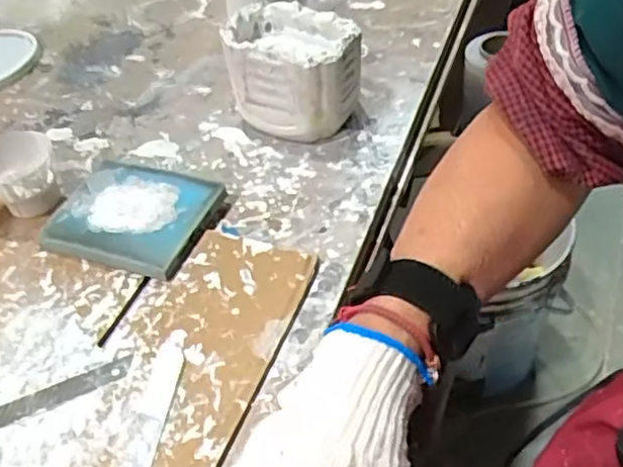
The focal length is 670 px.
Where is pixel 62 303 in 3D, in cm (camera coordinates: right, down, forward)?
(-18.1, 5.1, 48.6)

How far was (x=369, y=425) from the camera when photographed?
0.877 feet

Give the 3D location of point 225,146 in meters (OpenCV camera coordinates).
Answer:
(-0.077, -0.078, 0.604)

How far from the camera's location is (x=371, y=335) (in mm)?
285

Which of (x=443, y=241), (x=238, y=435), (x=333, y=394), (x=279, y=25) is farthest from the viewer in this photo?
(x=279, y=25)

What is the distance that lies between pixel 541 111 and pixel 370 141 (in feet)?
0.93

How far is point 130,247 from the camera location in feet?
1.63

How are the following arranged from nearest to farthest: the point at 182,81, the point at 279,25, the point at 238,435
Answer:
1. the point at 238,435
2. the point at 279,25
3. the point at 182,81

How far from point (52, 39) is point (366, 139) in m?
0.40

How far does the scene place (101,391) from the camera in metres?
0.43

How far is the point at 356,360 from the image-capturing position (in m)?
0.28

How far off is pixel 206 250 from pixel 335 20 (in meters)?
0.23

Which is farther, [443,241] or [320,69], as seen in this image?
[320,69]

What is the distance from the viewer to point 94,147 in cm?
62.3

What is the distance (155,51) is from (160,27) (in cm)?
3.7

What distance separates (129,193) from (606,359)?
1.07 m

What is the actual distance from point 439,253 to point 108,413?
0.24m

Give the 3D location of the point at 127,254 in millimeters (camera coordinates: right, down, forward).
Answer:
(-134, 15, 492)

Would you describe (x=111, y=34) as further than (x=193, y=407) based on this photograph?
Yes

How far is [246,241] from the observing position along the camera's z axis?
510mm

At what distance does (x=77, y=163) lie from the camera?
608 mm

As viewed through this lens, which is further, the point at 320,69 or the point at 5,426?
the point at 320,69

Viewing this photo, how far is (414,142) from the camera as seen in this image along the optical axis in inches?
23.56
